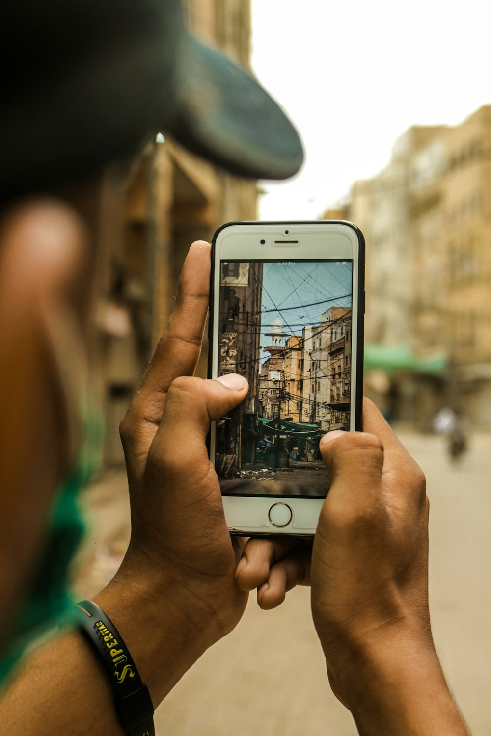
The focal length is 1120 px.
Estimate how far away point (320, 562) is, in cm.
40.3
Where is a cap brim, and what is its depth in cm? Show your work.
Location: (231, 117)
Endpoints: (178, 61), (288, 176)
Span in the image = sqrt((288 - 178)^2 + (176 - 61)^2) = 159 px
Real span: about 6.4 cm
Depth = focal length * real span / span in the image = 1120 * 6.4 / 159 = 45.1 cm
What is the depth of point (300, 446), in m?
0.47
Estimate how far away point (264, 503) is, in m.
0.47
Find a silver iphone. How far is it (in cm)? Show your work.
Location: (283, 364)
Endpoints: (268, 534), (294, 223)
Span in the image = sqrt((294 - 268)^2 + (534 - 223)^2) = 312 px
Real span: about 13.4 cm
Depth = focal length * real span / span in the image = 1120 * 13.4 / 312 = 48.1 cm
